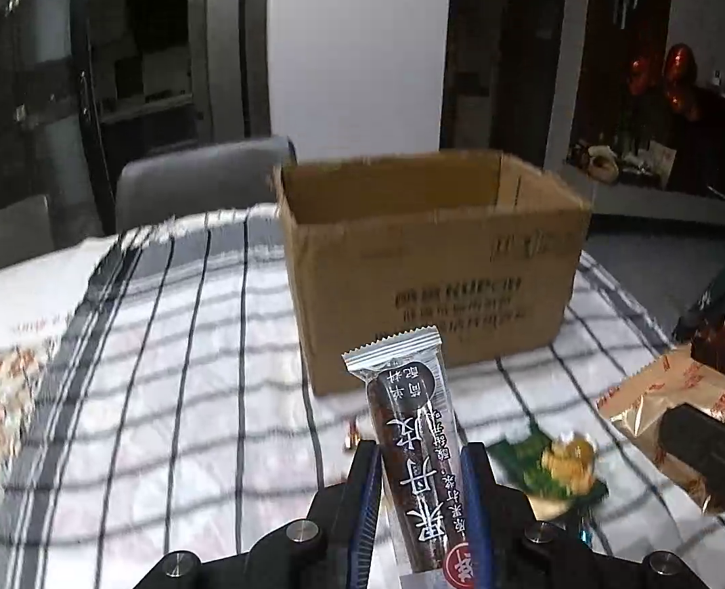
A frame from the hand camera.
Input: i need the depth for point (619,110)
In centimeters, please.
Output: around 210.3 cm
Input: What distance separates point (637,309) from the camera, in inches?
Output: around 16.5 in
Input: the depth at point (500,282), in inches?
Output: around 12.2 in
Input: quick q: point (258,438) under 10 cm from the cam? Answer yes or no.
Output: no
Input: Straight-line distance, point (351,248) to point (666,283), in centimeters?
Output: around 230.4 cm
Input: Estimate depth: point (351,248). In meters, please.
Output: around 0.263 m
